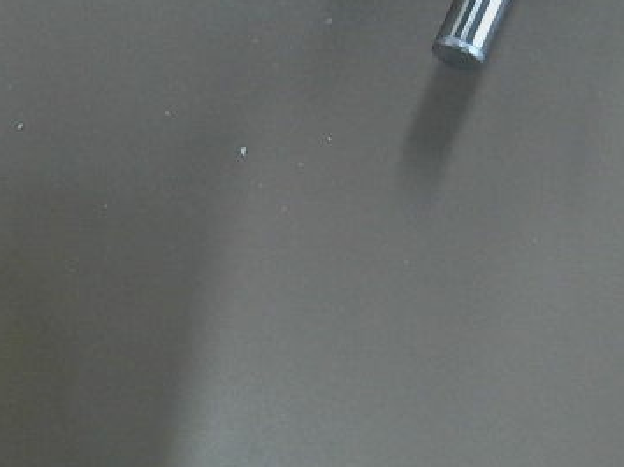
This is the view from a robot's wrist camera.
1. What's the distance from my viewpoint to the point at <392, 132>? (Unit: centimeters)
Estimated at 34.8 cm.
2. Estimate the real-world distance between the point at <146, 343> and the point at <266, 137>. (Unit: centimeters)
It's about 10.3 cm.
3. Estimate the camera's range to the point at <146, 343>. (Unit: centimeters)
Maybe 34.8 cm.
4. How far from the point at <197, 450> is the point at <225, 208>? (Unit: centimeters)
They're about 10.6 cm apart.
